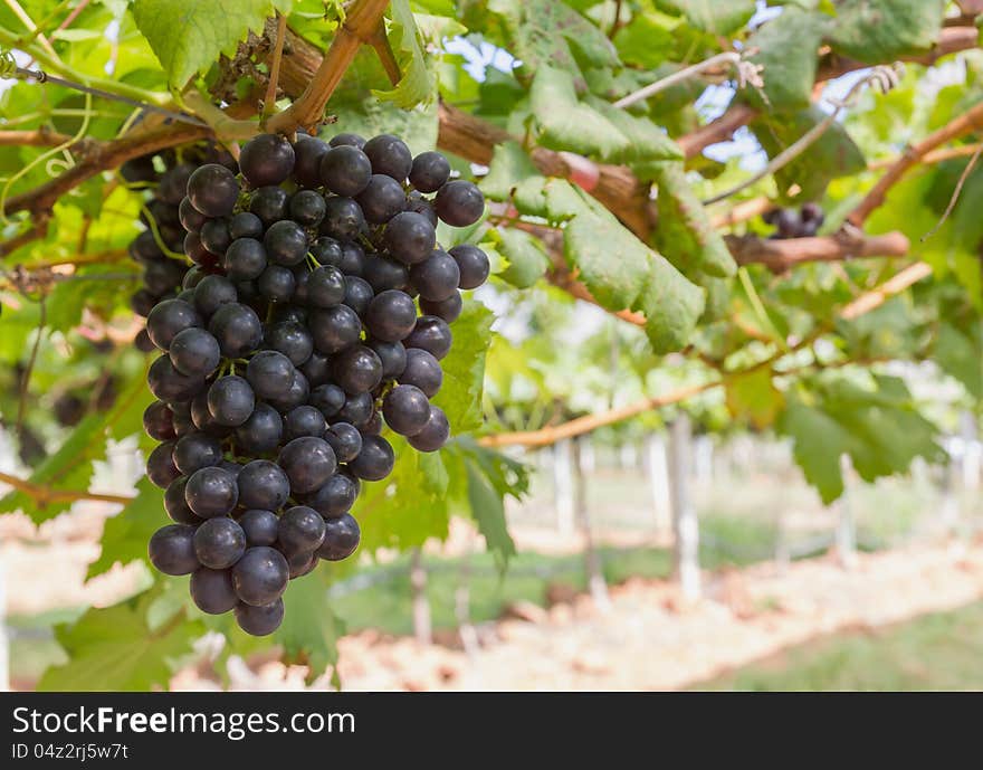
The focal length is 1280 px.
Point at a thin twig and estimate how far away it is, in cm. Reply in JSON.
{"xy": [31, 366], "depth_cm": 61.4}
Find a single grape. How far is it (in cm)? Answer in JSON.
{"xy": [260, 576], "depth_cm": 42.4}
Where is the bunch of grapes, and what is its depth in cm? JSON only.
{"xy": [298, 355], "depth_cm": 44.6}
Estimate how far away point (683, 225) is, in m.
0.59
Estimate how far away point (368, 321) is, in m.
0.45
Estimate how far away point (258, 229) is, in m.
0.45
